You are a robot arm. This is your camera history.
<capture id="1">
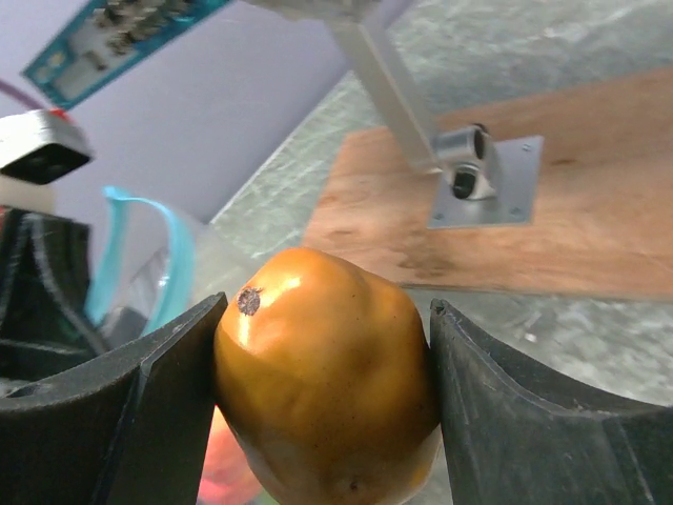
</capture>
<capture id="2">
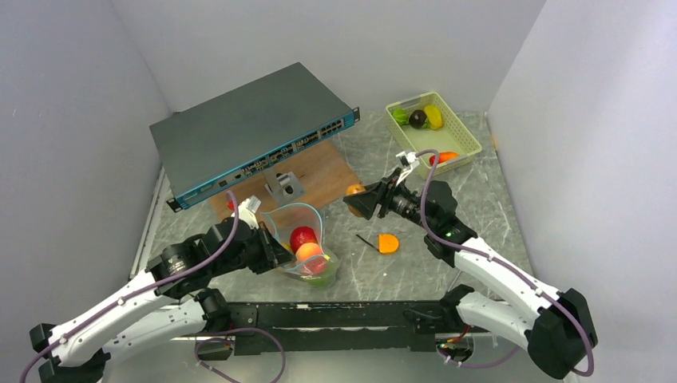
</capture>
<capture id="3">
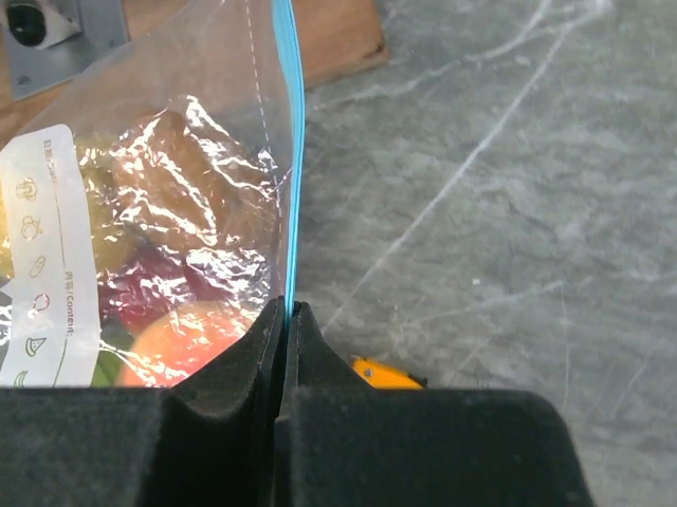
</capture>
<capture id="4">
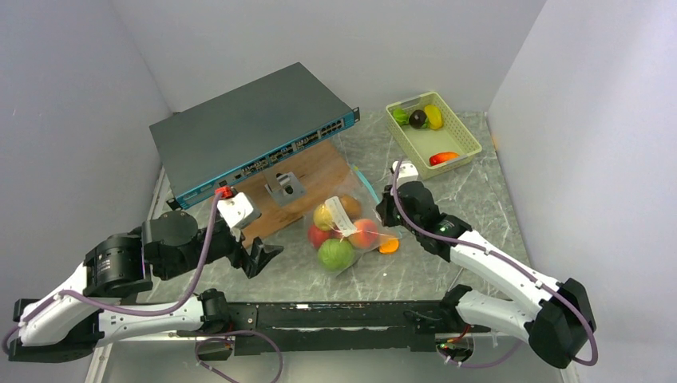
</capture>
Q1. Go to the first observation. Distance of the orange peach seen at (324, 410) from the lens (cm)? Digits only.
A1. 10.5

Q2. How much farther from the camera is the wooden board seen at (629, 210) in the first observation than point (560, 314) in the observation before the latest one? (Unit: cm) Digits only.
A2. 8.2

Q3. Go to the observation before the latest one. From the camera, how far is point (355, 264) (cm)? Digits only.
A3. 28.4

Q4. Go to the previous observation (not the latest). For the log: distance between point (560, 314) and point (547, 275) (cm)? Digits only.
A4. 2.2

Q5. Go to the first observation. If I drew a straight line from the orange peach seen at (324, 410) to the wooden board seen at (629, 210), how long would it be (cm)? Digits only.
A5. 33.8

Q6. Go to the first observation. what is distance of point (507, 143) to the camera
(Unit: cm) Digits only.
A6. 44.4

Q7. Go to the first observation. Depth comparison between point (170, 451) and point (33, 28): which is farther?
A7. point (33, 28)

